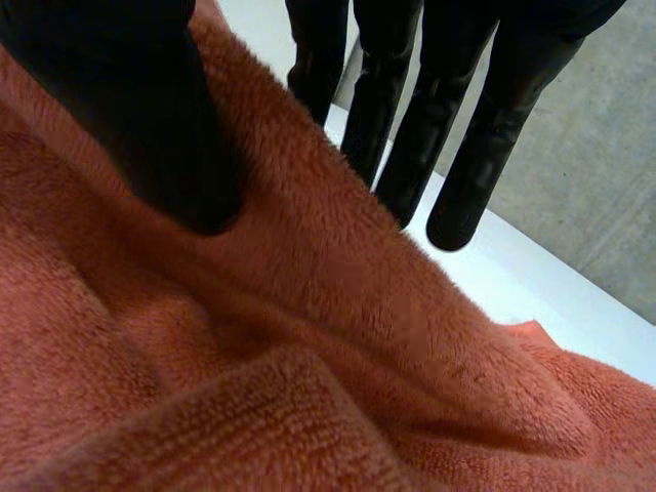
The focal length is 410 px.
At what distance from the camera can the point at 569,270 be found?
18.33 inches

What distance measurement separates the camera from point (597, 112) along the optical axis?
468 millimetres

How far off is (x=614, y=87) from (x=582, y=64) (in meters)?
0.051

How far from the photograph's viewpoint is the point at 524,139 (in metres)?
0.534

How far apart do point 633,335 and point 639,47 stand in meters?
0.314

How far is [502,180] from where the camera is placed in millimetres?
557

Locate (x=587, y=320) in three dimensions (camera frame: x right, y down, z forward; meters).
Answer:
(0.225, 0.066, 0.342)

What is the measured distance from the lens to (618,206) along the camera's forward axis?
44.8cm

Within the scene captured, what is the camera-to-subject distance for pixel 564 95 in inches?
19.56

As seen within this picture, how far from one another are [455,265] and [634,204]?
269mm

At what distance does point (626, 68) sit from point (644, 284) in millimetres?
240

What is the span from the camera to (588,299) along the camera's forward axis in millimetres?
397

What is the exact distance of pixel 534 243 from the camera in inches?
20.02

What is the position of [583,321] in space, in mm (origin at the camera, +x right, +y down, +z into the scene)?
(218, 66, 336)

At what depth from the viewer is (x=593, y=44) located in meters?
0.472

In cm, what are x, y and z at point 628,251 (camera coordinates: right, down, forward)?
(33.4, 1.0, 43.9)

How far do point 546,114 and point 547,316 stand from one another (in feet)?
1.052
